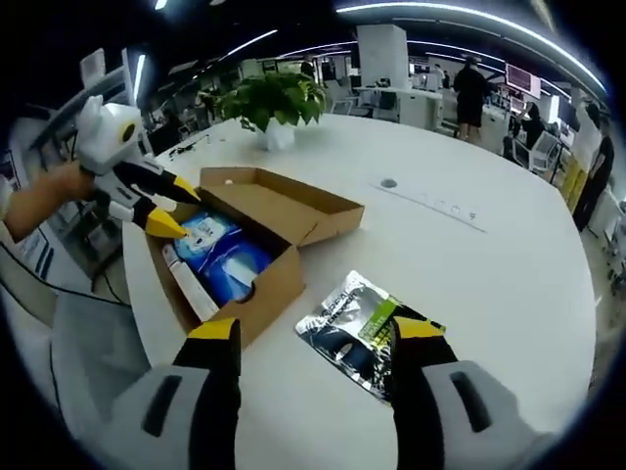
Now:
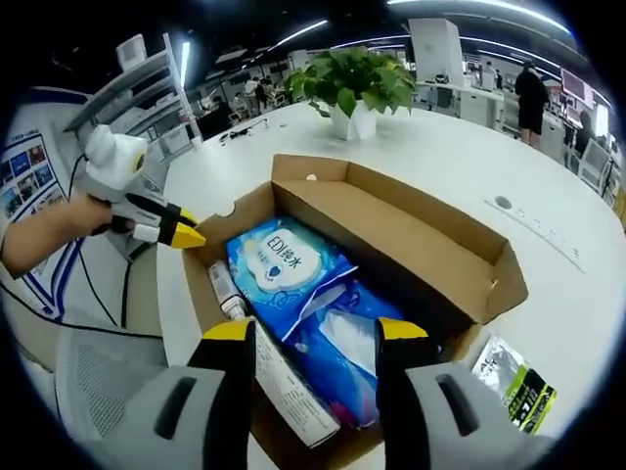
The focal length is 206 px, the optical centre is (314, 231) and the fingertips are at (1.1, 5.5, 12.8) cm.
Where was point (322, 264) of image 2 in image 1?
[225, 232]
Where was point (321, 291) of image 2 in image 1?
[223, 246]
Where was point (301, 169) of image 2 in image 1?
[221, 177]
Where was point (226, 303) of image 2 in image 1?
[172, 266]
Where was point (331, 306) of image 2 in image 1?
[228, 254]
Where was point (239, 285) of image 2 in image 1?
[179, 253]
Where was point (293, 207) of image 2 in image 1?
[214, 203]
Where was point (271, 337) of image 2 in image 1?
[192, 270]
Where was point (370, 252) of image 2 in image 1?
[252, 223]
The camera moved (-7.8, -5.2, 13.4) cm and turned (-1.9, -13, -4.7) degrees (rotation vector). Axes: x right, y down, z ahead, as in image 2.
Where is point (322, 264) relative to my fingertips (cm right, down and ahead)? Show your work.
Same point in image 1: (225, 232)
Lens distortion: too large to triangulate
Depth ~ 20.7 cm
Right of the camera = (x - centre x) * depth / focal length = (322 - 314) * 20.7 / 206 = 0.8 cm
Down from the camera = (y - centre y) * depth / focal length = (264 - 231) * 20.7 / 206 = 3.3 cm
Offset = (right, down, depth) - fingertips = (0.8, 3.3, 20.7) - (1.1, 5.5, 12.8) = (-0.3, -2.2, 7.9) cm
If I closed now, would that point be between the fingertips? no
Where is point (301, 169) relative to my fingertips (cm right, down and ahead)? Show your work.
Same point in image 1: (221, 177)
Lens distortion: too large to triangulate
Depth ~ 31.1 cm
Right of the camera ~ -1.9 cm
Down from the camera ~ -9.6 cm
Offset = (right, down, depth) - fingertips = (-1.9, -9.6, 31.1) - (1.1, 5.5, 12.8) = (-3.0, -15.1, 18.3) cm
If I closed now, would that point be between the fingertips? no
